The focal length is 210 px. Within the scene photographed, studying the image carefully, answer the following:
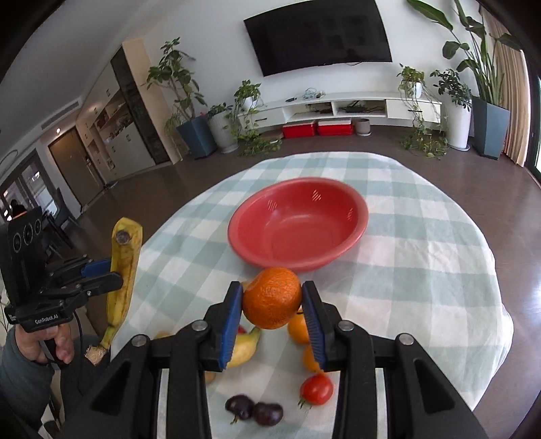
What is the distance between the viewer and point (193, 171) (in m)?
2.169

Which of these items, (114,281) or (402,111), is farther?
(402,111)

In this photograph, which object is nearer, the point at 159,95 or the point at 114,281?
the point at 114,281

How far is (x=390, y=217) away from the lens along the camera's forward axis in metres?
0.288

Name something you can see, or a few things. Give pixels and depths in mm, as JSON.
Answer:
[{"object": "red bowl", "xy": [298, 226], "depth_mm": 333}, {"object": "tomato", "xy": [316, 388], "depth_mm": 138}, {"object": "checked tablecloth", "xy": [423, 253], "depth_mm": 224}]

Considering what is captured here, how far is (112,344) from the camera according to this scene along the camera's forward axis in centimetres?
24.0

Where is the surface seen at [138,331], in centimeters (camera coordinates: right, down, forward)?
(-21.4, 15.6, 25.6)

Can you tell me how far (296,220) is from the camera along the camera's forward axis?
34.2 centimetres

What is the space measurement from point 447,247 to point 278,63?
218.0cm

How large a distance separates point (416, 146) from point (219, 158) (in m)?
2.012

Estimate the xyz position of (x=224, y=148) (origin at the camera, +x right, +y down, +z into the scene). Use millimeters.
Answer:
(-538, -990, 2205)

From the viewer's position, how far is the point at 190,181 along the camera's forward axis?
1972mm

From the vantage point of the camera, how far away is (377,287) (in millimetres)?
216

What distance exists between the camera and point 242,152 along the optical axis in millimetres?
2077

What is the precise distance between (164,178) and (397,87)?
9.411 ft

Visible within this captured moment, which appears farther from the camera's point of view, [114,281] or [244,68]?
[244,68]

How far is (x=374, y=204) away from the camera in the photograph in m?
0.319

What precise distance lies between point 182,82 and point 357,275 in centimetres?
262.4
